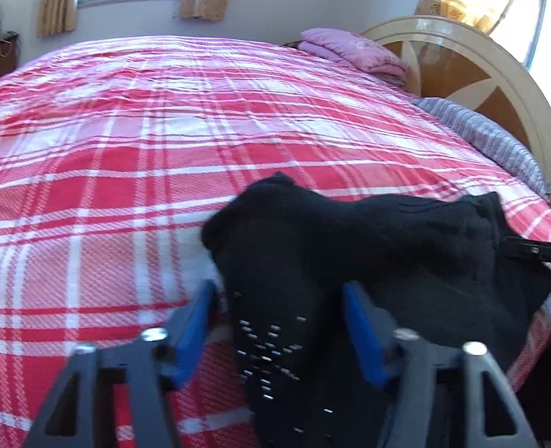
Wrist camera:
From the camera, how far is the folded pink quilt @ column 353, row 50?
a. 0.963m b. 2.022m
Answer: a.
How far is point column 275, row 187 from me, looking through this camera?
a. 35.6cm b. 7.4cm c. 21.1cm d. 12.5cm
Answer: d.
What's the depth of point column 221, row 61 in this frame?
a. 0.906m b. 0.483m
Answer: b.
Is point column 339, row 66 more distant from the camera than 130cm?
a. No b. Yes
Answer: a.
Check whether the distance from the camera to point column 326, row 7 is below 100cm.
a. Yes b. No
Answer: b.
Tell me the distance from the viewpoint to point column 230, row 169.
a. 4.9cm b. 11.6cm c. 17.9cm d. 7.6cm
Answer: c.
